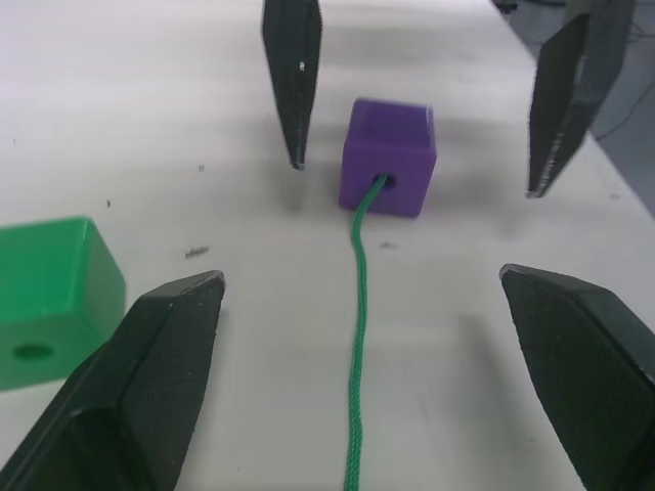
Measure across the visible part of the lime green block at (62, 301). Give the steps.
True size ≈ 3.8 cm
Opposite edges: (62, 220), (62, 376)
Apparent size = 376 - 220 = 156 px
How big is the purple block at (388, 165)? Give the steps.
True size ≈ 3.8 cm
Opposite edges: (382, 212), (396, 103)
Apparent size = √((396 - 382)² + (212 - 103)²) = 110 px
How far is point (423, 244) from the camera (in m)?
0.136
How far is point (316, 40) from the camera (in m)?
0.126
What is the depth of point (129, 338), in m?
0.065
